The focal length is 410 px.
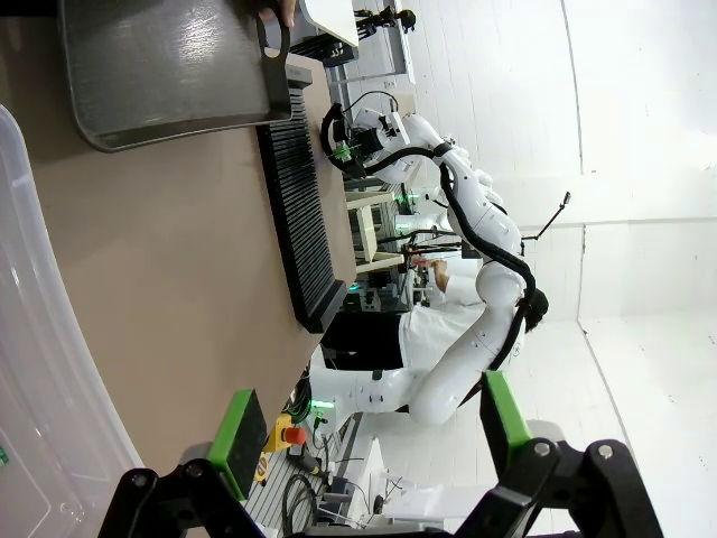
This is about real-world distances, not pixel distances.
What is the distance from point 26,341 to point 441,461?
3.620 m

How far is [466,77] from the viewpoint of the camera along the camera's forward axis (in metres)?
3.788

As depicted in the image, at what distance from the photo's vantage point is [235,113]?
0.498m

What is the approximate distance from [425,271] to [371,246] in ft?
2.583

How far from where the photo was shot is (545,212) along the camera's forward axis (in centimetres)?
417.4

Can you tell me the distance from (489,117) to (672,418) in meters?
3.521

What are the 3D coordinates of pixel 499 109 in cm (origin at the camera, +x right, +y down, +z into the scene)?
(147.0, -173.4, 384.9)

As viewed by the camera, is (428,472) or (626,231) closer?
(428,472)

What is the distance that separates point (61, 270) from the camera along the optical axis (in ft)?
0.888

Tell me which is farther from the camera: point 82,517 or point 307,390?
point 307,390

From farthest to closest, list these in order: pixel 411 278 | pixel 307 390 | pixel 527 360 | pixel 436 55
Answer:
pixel 527 360
pixel 436 55
pixel 411 278
pixel 307 390

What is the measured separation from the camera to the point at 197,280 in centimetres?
46.0

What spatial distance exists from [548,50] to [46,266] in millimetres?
4553

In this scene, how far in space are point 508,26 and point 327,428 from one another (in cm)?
415.2

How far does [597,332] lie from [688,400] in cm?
155.3

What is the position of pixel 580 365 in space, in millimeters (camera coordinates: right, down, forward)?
(2381, 974, 3841)

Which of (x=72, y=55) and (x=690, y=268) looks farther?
(x=690, y=268)

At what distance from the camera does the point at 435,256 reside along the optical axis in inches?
110.36

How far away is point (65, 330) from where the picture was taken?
0.185 metres

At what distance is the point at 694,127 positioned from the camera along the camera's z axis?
10.777 ft

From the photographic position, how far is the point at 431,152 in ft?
2.805

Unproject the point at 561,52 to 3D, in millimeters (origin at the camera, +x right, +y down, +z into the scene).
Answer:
(2117, -2322, 3423)

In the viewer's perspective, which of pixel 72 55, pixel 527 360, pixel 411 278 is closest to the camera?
pixel 72 55
